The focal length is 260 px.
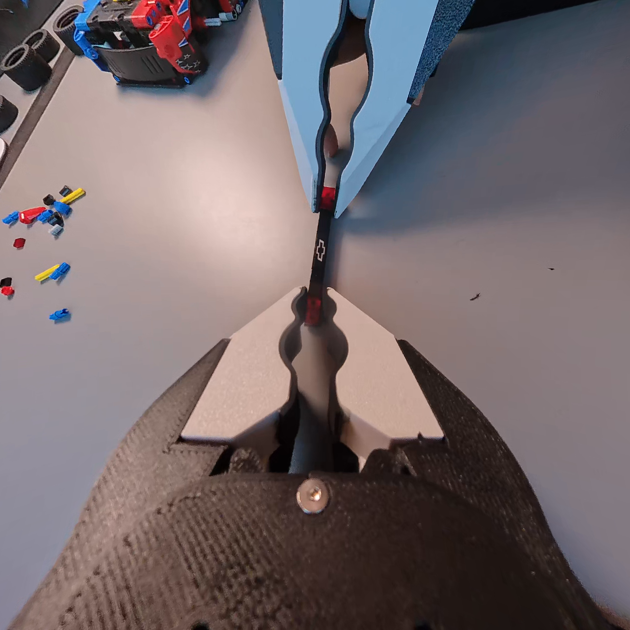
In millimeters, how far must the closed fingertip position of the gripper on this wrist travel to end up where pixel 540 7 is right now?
240

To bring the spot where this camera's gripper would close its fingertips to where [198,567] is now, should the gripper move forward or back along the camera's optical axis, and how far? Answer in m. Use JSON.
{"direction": "back", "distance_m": 0.111}

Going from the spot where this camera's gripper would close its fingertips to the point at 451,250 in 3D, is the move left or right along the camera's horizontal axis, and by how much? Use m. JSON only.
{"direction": "right", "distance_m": 0.076}

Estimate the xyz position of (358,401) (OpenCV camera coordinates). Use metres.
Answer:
(0.012, 0.024, 0.073)

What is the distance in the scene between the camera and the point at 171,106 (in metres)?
0.245

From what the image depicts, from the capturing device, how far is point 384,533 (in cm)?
4.5

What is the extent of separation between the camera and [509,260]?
13.9 cm

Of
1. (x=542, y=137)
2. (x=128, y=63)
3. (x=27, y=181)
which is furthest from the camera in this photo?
(x=27, y=181)

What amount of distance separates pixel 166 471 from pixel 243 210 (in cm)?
17.4

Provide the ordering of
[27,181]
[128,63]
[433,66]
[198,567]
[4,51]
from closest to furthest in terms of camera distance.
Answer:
[198,567]
[433,66]
[128,63]
[27,181]
[4,51]

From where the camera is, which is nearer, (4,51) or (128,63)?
(128,63)

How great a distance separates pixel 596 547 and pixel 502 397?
0.059 metres

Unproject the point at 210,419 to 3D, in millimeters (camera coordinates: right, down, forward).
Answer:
(-27, 27, 68)

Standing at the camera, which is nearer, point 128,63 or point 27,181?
point 128,63

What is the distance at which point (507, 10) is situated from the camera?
0.580 ft

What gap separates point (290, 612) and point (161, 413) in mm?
51

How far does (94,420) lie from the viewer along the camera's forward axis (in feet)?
0.559

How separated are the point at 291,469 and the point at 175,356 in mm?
100

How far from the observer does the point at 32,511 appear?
6.38 inches

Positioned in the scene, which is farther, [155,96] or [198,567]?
[155,96]

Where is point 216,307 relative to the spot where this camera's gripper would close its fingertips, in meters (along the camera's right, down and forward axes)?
(-0.065, 0.010, 0.021)

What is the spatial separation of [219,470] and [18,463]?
0.218m

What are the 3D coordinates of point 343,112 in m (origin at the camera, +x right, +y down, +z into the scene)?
(0.021, -0.149, 0.194)

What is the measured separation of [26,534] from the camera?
159 millimetres

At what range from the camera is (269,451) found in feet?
0.236

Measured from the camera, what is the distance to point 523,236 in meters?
0.140

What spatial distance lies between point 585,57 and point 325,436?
271 millimetres
